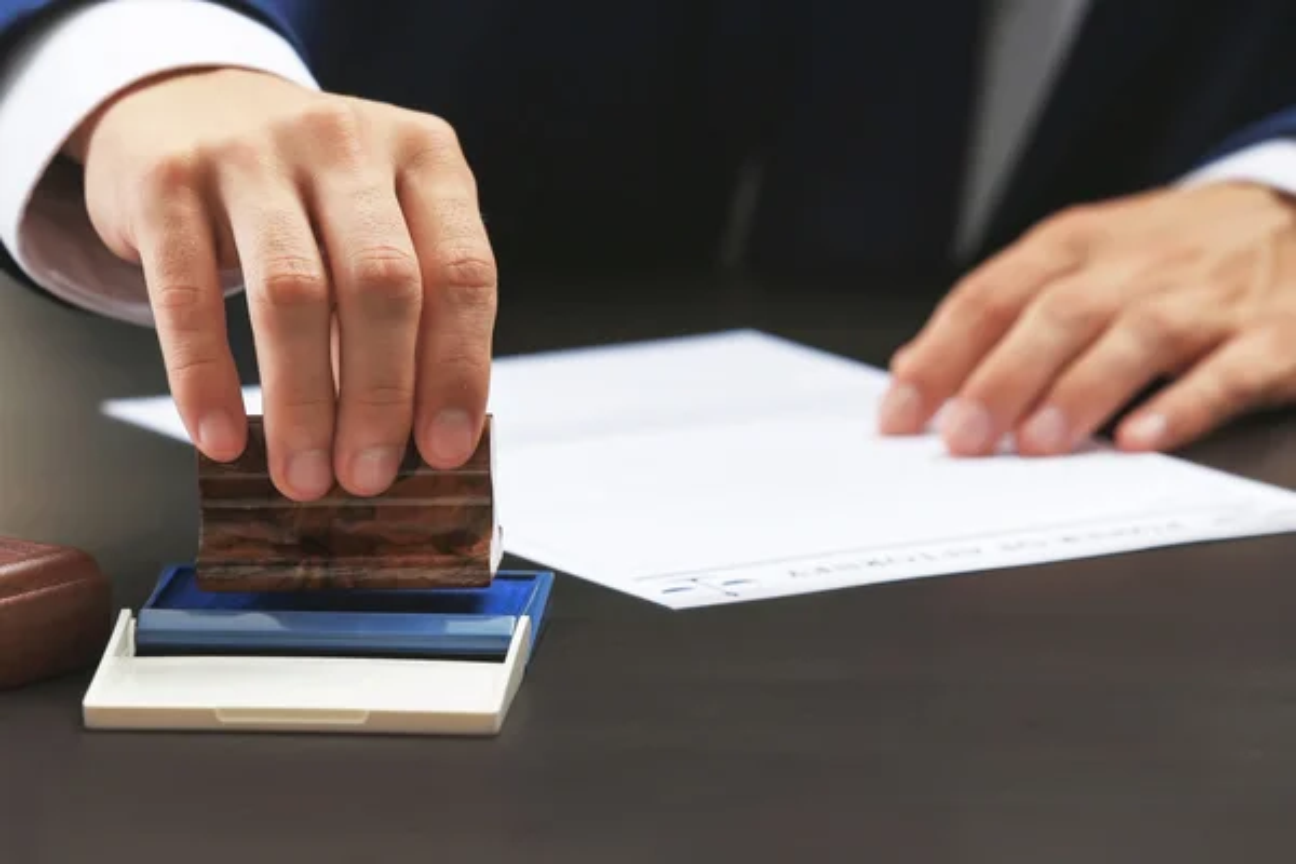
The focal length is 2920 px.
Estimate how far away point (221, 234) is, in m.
0.804
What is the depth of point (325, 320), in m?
0.757
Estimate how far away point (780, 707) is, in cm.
70.6
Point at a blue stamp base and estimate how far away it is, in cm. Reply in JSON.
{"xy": [342, 621], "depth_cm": 72.0}
